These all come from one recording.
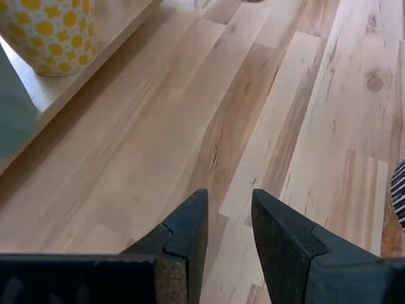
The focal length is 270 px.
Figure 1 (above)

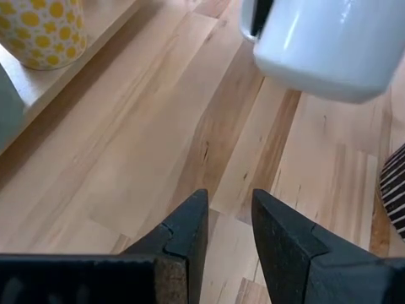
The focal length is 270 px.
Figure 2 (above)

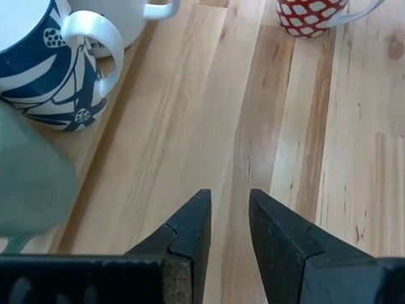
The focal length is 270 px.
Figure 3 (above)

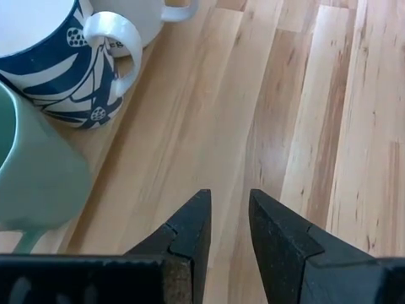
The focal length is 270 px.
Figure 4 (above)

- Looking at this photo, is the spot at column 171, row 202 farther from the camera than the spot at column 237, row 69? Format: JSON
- {"estimate": false}
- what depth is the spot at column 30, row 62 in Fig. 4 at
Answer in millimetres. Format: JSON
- {"estimate_mm": 155}
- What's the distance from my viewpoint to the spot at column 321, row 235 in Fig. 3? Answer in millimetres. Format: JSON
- {"estimate_mm": 67}
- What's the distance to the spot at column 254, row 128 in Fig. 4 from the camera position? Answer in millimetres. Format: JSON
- {"estimate_mm": 282}
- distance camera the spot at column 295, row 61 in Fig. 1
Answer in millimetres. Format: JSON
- {"estimate_mm": 334}
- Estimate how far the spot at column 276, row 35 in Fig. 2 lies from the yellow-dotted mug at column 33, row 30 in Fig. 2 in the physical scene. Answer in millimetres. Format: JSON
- {"estimate_mm": 176}
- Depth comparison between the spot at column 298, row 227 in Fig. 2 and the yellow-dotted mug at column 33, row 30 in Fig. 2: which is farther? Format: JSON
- {"estimate": "yellow-dotted mug at column 33, row 30 in Fig. 2"}
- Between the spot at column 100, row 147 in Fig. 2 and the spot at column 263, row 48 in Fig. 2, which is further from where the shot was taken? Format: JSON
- {"estimate": "spot at column 100, row 147 in Fig. 2"}
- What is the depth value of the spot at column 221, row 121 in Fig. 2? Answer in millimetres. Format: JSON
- {"estimate_mm": 279}
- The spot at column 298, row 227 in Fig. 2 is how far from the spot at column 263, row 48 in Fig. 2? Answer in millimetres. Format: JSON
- {"estimate_mm": 147}
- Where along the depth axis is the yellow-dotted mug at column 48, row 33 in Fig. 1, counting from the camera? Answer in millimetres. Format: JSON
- {"estimate_mm": 207}
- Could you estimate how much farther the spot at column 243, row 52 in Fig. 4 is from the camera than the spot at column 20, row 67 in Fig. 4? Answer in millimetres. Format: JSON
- {"estimate_mm": 163}
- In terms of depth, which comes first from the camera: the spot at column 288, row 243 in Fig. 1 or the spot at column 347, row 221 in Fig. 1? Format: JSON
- {"estimate": "spot at column 288, row 243 in Fig. 1"}
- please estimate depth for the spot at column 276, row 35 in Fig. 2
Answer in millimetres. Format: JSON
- {"estimate_mm": 177}
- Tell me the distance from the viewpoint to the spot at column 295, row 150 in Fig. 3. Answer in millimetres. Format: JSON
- {"estimate_mm": 268}
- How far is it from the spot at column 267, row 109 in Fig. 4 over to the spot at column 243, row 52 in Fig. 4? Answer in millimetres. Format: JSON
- {"estimate_mm": 79}
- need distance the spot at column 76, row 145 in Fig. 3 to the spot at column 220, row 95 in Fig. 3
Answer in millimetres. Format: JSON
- {"estimate_mm": 152}
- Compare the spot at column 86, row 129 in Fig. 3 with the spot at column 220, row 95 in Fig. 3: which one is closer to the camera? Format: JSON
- {"estimate": "spot at column 86, row 129 in Fig. 3"}
